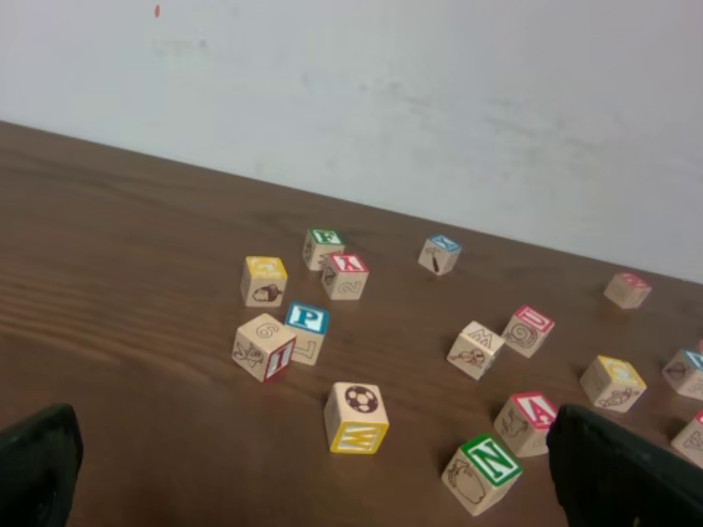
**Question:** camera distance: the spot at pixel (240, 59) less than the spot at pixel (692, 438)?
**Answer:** No

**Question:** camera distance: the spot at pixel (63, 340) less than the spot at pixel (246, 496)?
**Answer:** No

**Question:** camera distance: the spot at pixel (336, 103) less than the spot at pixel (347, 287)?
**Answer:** No

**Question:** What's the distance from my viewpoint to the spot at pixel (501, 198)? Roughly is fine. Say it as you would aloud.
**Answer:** Six hundred thirty-three millimetres

